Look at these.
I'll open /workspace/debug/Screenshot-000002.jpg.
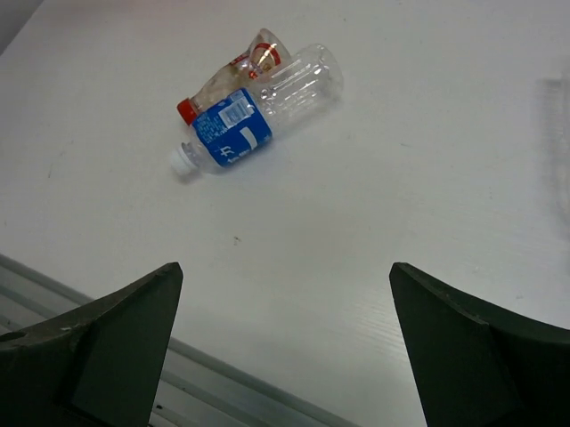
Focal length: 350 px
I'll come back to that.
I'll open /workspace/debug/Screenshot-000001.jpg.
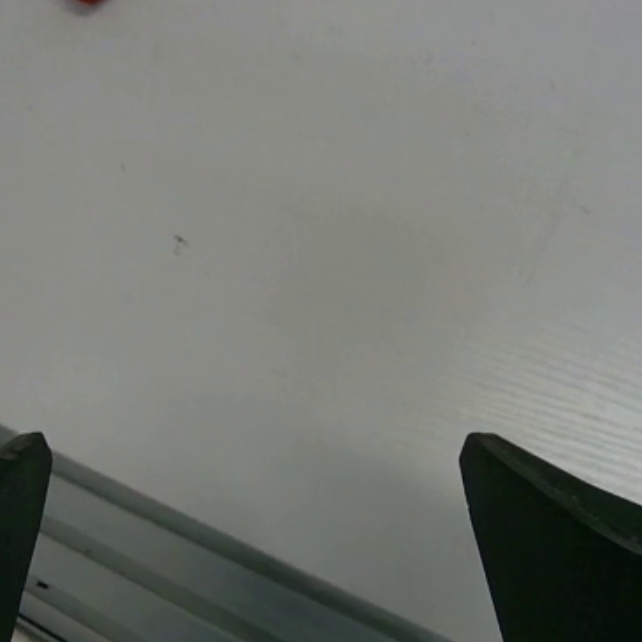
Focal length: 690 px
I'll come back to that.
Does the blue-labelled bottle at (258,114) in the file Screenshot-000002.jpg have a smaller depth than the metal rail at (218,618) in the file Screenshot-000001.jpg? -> No
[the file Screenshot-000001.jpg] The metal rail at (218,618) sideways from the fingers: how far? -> 1.6 cm left
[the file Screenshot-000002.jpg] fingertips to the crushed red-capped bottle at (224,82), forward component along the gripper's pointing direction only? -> Around 32.6 cm
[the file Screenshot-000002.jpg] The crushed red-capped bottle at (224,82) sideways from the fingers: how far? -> 7.4 cm left
